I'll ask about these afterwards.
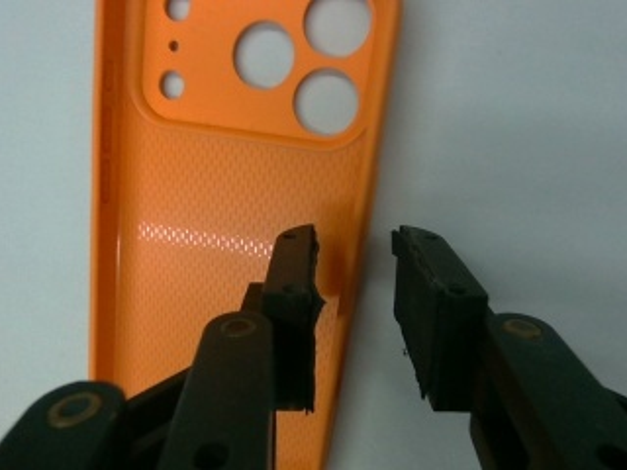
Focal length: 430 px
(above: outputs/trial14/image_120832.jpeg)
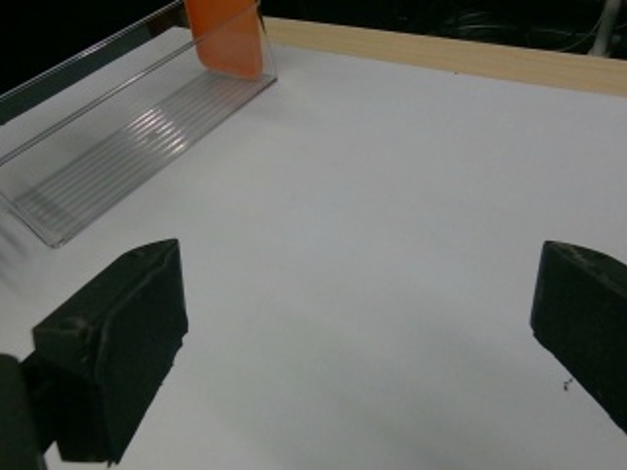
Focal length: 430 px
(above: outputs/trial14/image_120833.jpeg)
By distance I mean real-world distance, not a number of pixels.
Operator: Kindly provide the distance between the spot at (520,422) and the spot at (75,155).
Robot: 396 mm
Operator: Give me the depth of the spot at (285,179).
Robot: 310 mm
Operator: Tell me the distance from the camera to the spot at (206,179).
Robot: 328 mm
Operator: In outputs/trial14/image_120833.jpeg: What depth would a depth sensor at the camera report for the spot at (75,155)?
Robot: 386 mm
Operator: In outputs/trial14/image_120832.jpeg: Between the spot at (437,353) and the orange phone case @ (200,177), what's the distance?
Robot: 81 mm
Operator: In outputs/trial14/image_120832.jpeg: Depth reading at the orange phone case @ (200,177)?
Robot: 120 mm
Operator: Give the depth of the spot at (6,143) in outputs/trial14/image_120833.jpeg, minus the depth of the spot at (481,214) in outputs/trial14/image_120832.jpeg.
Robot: 222 mm
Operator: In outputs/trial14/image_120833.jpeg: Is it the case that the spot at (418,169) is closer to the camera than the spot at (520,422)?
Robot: nope
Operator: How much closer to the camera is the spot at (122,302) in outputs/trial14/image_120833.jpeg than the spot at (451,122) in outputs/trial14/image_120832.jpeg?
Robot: 36 mm
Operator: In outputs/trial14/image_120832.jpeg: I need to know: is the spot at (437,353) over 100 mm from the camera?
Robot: nope
